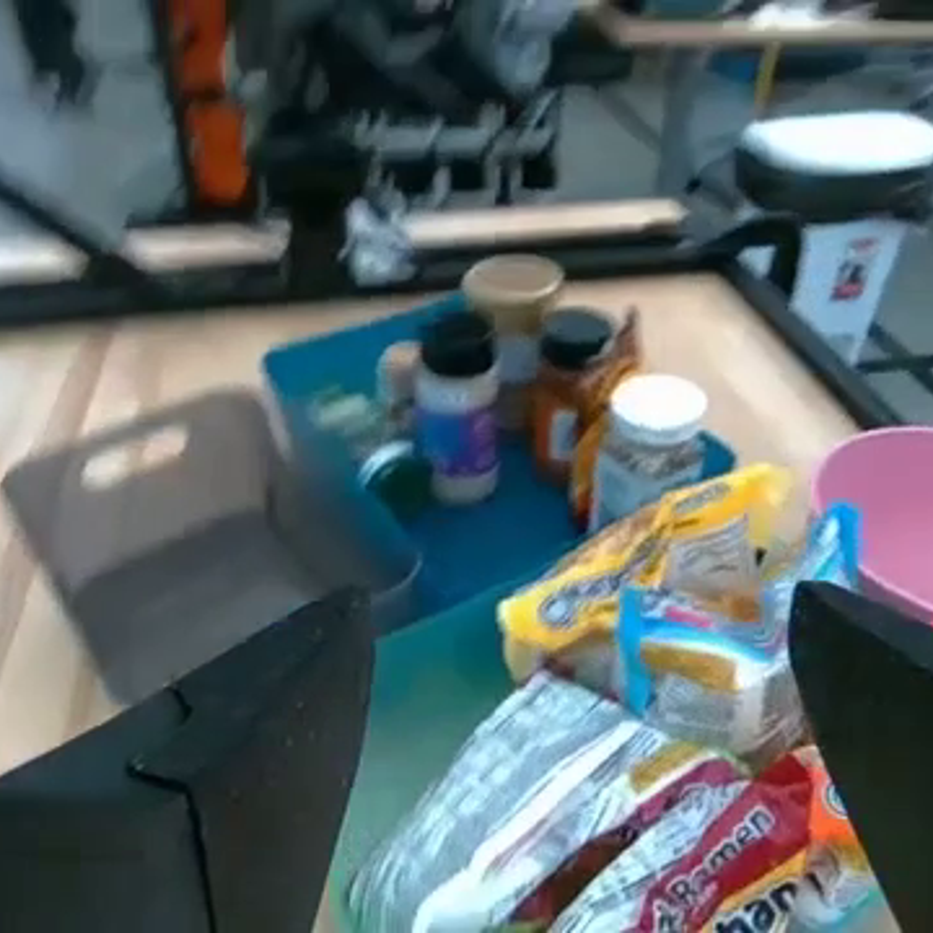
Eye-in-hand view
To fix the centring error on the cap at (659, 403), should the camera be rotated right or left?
right
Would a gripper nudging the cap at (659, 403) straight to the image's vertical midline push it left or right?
left
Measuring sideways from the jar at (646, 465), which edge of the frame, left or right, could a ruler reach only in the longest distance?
left
